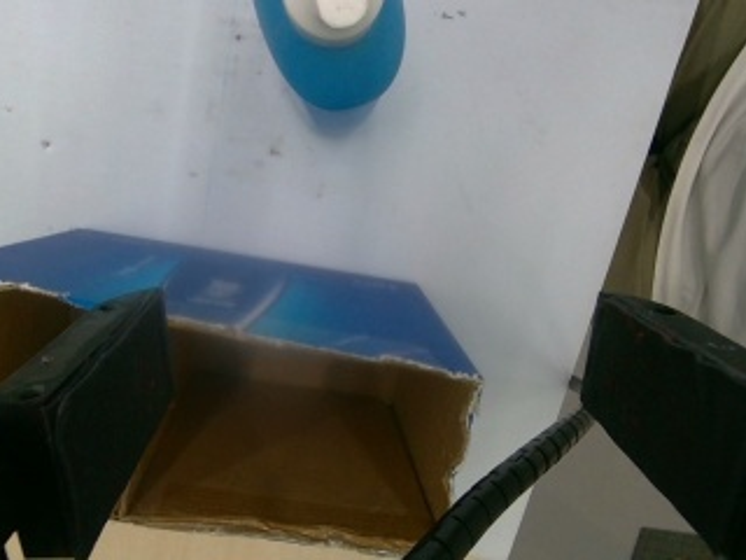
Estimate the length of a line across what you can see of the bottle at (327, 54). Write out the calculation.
True size ~ 4.7 cm
Endpoints: (273, 54), (402, 54)
Size in the image = 402 - 273 = 129 px
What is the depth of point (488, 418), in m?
0.412
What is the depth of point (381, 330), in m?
0.249
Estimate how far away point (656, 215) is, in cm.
47.9
